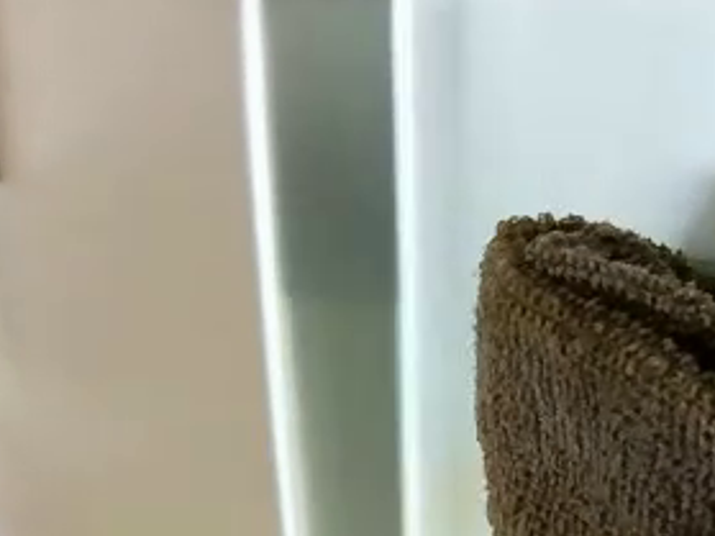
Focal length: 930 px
How far from the camera would you say the cloth at (x=641, y=419) is in millimetres? Roughly is fine.
Around 102 mm.
Any idea how far point (x=142, y=1) is from the cloth at (x=641, y=419) in millimetres? Roughly is fine.
Around 207 mm.
Depth to point (x=142, y=1), please. [millimetres] Roughly is fine.
Around 260 mm.
What's the distance between point (x=213, y=232) and point (x=331, y=8) in millimetres? Roughly is fine.
Around 95 mm.
I need the actual distance from point (x=1, y=250) to point (x=552, y=498), not the on-screen one. [millimetres] Roughly is fine.
Around 384 mm.
What distance separates point (x=254, y=383) from the camera in millimetres? Roughly is fine.
Around 254 mm.
In this photo, does point (x=1, y=250) lie less than 700 mm from the point the shot was taken from?
Yep.
Point (x=213, y=232): less than 200 mm from camera?
Nope.
